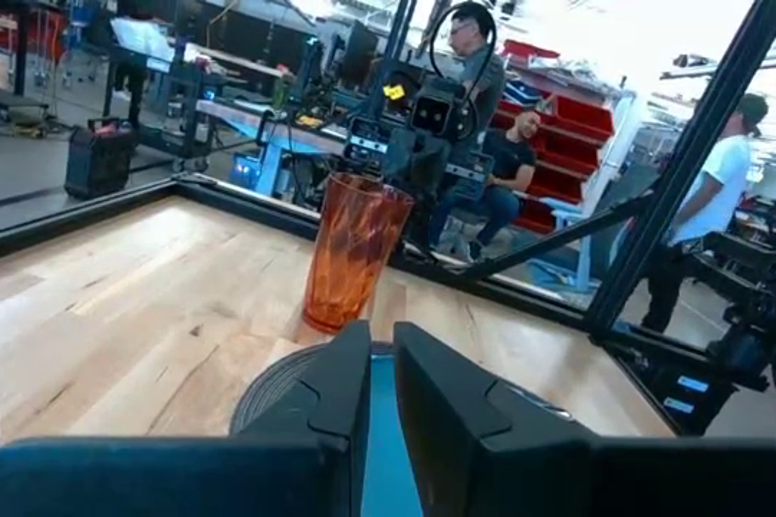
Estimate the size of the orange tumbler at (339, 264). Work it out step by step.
Physical size: about 17.2 cm
Opposite edges: (314, 326), (375, 182)
Apparent size = sqrt((375 - 314)^2 + (326 - 182)^2) = 156 px
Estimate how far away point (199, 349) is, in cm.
40.9
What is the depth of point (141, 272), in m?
0.508
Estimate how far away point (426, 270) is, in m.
0.783
